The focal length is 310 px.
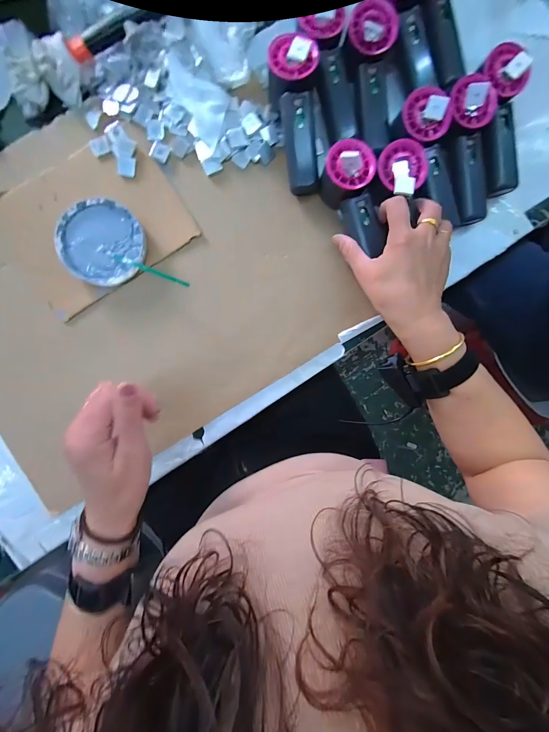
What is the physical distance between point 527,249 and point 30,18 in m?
0.85

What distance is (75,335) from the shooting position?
1.297 feet

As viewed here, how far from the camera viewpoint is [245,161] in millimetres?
399

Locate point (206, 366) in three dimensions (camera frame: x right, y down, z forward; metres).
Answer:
(-0.088, 0.000, 0.404)

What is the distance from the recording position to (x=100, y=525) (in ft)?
0.90

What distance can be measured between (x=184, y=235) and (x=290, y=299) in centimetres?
15.5

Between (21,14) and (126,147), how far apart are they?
251 millimetres

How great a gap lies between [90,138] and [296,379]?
39.9 centimetres

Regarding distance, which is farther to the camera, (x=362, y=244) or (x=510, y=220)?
(x=510, y=220)

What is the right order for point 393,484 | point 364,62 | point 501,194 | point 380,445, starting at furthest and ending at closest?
1. point 380,445
2. point 501,194
3. point 364,62
4. point 393,484

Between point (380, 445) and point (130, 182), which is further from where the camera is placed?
point (380, 445)

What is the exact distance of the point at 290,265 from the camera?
0.39 metres

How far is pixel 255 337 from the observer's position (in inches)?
15.67

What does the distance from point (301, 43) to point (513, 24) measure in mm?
319

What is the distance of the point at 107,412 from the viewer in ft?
0.86

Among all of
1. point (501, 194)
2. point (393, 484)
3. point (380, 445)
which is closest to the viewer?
point (393, 484)

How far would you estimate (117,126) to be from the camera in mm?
387

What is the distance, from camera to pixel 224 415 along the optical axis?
40.8cm

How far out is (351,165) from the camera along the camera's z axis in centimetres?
35.6

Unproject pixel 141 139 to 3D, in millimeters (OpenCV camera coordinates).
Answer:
(-165, -282, 389)

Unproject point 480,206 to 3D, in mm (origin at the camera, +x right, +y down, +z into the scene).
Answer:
(258, -201, 393)

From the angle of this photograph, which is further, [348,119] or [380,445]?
[380,445]

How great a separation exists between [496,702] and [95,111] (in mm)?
599
